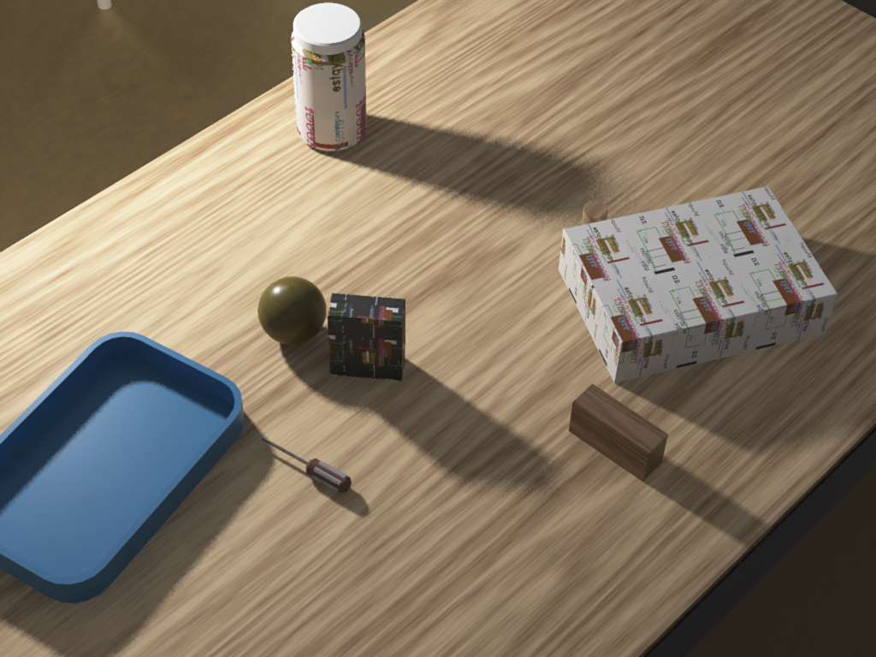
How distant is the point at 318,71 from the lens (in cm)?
161.5

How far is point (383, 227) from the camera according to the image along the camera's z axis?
1.631 meters

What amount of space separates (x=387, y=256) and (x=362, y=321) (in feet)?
0.604

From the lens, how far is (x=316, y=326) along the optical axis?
4.888 ft

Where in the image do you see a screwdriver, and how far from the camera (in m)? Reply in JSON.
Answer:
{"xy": [321, 471], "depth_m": 1.402}

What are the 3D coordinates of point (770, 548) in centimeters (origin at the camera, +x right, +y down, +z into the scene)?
(26.5, 17.6, 124.1)

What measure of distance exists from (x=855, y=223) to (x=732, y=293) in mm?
234

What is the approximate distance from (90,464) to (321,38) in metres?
0.499

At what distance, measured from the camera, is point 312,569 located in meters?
1.354

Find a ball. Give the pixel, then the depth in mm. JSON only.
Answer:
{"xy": [292, 310], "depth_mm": 1473}

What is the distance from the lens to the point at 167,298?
1.558 metres

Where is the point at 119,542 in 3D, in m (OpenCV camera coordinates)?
(-0.273, 0.184, 1.332)

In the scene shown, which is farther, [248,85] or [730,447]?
[248,85]

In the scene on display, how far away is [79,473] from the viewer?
1412 millimetres

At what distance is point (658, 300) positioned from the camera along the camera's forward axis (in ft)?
4.885

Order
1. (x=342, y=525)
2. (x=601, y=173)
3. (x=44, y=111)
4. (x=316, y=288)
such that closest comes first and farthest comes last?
(x=342, y=525), (x=316, y=288), (x=601, y=173), (x=44, y=111)

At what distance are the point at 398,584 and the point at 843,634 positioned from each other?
0.577 metres

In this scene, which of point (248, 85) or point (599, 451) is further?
point (248, 85)

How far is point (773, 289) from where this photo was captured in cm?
150.2
